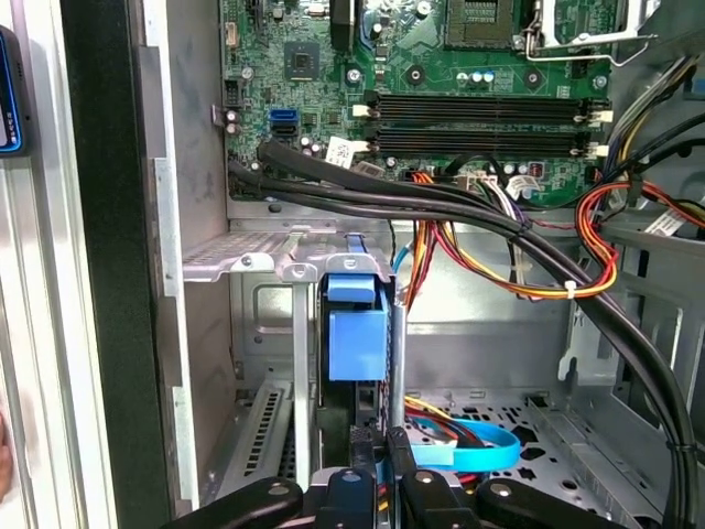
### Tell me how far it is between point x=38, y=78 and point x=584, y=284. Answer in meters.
0.355

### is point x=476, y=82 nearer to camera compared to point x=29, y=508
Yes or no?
Yes.

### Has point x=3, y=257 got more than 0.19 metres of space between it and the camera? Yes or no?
Yes.

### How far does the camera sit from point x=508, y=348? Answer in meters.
0.331

